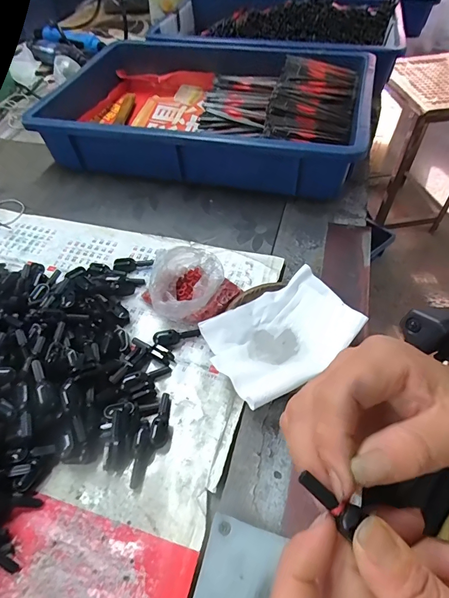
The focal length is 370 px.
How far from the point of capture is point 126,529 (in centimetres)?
25.6

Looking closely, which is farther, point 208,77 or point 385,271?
point 385,271

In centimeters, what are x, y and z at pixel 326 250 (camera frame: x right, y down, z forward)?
(11.3, -5.4, 41.2)

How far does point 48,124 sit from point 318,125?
34.2 cm

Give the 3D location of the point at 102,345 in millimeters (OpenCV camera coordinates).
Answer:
(-109, 42, 332)

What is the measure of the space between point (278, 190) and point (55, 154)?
317mm

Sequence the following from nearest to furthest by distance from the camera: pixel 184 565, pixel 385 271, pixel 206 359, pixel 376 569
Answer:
pixel 376 569 < pixel 184 565 < pixel 206 359 < pixel 385 271

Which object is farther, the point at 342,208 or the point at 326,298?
the point at 342,208

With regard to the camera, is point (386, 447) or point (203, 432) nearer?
point (386, 447)

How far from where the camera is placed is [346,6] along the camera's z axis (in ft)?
2.35

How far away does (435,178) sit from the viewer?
60.41 inches

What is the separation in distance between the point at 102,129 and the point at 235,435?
38.8cm

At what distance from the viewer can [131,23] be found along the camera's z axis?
974 mm

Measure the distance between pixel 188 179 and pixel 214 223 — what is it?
0.276 ft

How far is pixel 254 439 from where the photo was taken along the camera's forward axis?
11.41 inches

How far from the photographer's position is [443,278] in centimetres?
121.0

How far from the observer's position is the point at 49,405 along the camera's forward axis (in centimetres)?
27.4

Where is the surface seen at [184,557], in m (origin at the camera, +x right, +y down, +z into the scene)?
(-0.026, 0.169, 0.243)

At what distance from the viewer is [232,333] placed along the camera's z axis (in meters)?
0.33

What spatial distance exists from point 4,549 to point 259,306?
0.26 m

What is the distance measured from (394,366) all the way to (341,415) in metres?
0.04

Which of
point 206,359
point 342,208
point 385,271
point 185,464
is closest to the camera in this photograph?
point 185,464

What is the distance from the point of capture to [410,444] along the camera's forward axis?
15.6 cm
